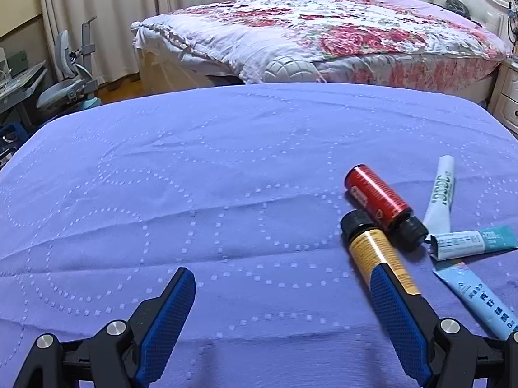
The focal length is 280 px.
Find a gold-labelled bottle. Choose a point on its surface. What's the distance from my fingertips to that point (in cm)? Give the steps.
Where the fingertips would meet: at (281, 271), depth ≈ 13.1 cm
Gold-labelled bottle: at (369, 247), depth ≈ 15.0 cm
Forward = object depth - fingertip depth = 15.0 - 13.1 = 1.9 cm
Right of the fingertips ≈ 5.0 cm
Down from the fingertips ≈ -0.8 cm
Total distance = √(forward² + right² + down²) = √(1.9² + 5.0² + (-0.8)²) = 5.4 cm
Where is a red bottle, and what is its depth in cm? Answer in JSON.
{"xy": [367, 188], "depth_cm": 18.8}
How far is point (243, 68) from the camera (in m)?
0.493
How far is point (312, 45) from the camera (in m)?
0.514
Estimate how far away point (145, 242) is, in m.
0.178
